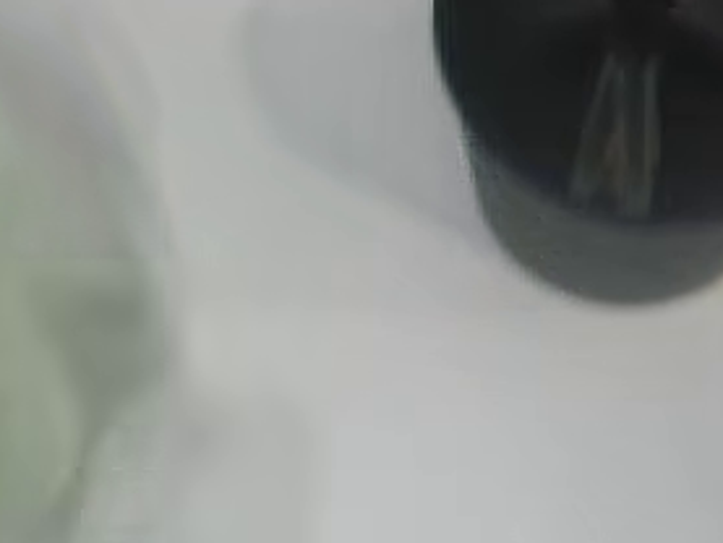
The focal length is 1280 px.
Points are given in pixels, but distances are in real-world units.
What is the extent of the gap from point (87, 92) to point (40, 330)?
6.5cm

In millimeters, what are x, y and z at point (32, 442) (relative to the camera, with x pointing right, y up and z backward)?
(-83, -44, -339)

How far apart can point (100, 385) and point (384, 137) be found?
0.321 feet

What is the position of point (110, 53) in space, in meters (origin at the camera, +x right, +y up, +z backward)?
(-0.066, 0.058, -0.357)

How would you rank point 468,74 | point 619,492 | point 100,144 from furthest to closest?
point 100,144, point 619,492, point 468,74

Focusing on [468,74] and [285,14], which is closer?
[468,74]

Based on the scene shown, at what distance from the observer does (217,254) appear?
0.343 metres

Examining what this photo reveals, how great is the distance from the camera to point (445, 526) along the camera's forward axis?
321 millimetres

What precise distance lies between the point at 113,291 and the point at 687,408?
0.152 meters

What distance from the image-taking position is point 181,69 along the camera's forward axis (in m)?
0.354

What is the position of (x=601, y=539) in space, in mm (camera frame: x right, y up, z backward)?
(60, -67, -314)

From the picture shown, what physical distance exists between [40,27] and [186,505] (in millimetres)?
134

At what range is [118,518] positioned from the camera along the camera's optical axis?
0.333 meters

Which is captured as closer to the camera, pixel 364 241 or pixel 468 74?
pixel 468 74

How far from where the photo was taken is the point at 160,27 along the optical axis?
357mm

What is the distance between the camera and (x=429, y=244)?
0.335 metres

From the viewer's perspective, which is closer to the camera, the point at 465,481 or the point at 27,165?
the point at 465,481

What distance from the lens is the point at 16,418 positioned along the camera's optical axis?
340 mm

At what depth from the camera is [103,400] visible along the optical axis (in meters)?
0.339

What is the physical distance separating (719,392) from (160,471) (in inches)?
5.67

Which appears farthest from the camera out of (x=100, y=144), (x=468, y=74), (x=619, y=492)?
(x=100, y=144)

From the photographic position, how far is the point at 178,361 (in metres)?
0.339
